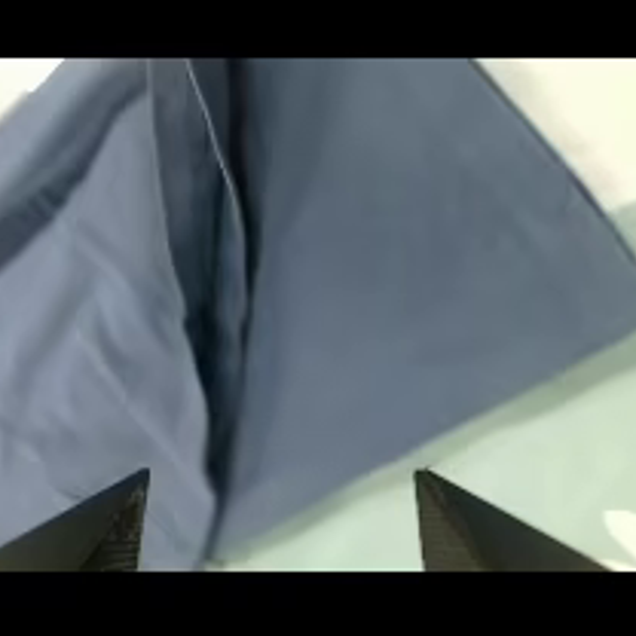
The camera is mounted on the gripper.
1. Can you tell how far the spot at (521, 295) is from the camera (millimeters)? Format: JSON
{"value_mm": 229}
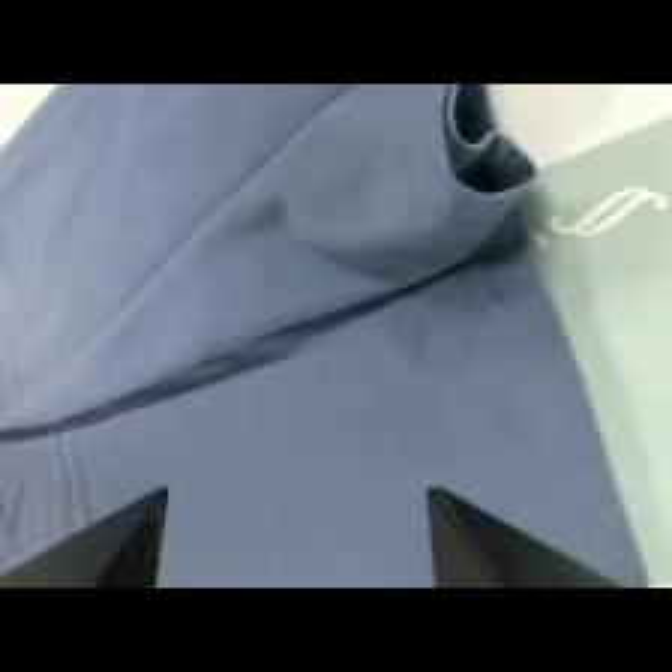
2. Can you tell how far the spot at (298, 304) is from the camera (millimeters)? Format: JSON
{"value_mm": 284}
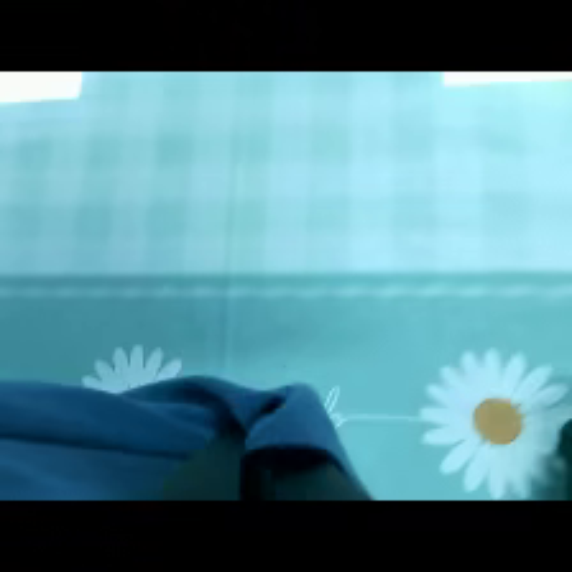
3. Can you tell how far the spot at (279, 151) is from the camera (millimeters)? Format: JSON
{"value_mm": 568}
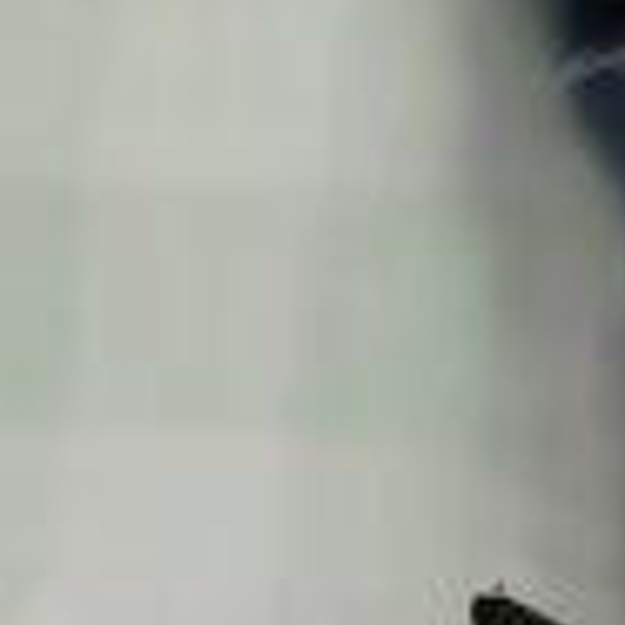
4. Can you tell how far the spot at (433, 386) is from the camera (millimeters)? Format: JSON
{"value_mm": 284}
